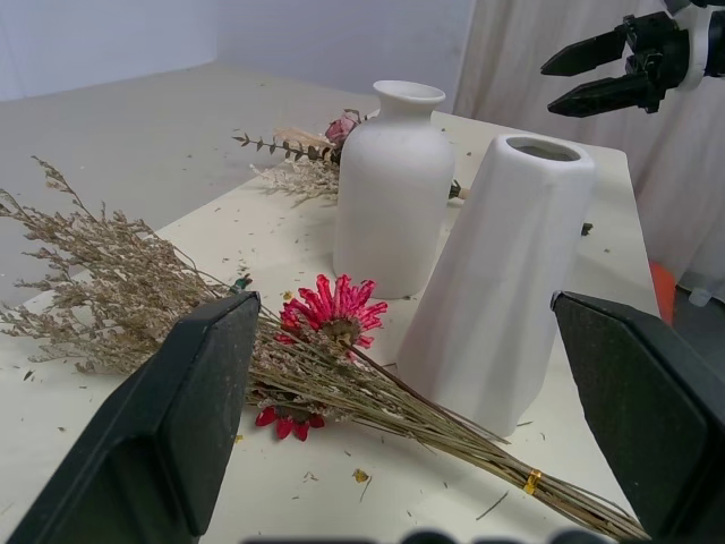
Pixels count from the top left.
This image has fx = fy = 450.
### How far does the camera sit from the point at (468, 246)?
approximately 19.1 cm

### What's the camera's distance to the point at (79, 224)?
approximately 20.9 cm

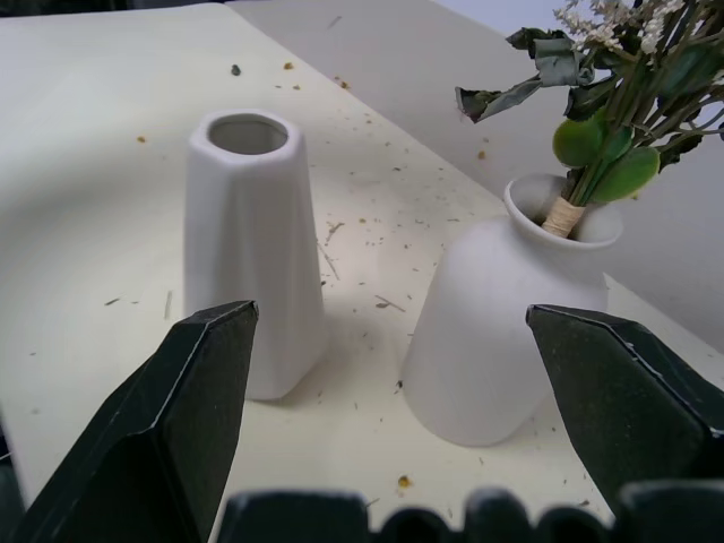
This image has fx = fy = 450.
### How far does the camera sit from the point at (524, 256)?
approximately 18.9 cm

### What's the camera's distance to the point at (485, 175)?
approximately 45.6 cm

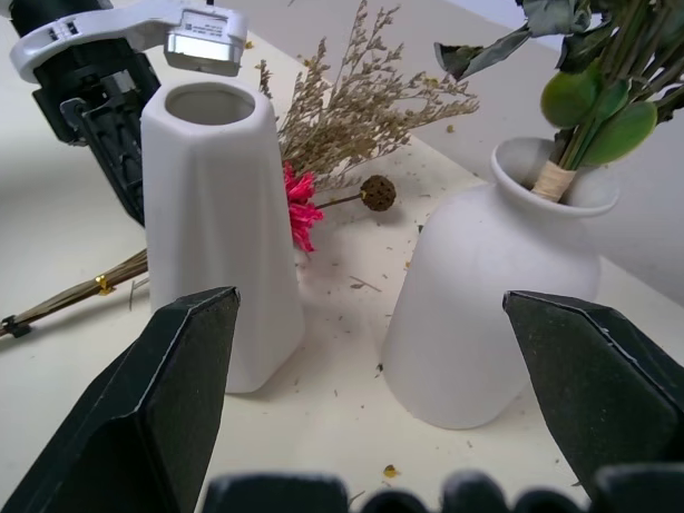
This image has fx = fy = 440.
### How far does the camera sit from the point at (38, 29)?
approximately 19.9 cm

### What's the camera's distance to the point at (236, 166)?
approximately 15.5 cm

